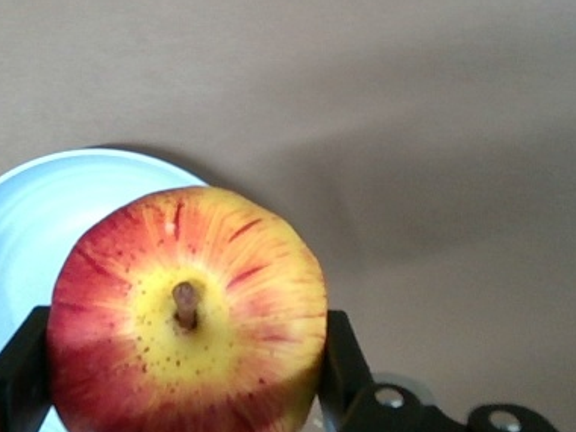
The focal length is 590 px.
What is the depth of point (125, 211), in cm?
13.8
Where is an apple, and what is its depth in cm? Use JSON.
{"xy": [185, 331], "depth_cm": 12.5}
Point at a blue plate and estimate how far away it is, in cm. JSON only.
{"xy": [3, 252], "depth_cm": 32.8}
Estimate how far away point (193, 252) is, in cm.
13.0
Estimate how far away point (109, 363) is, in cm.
12.4
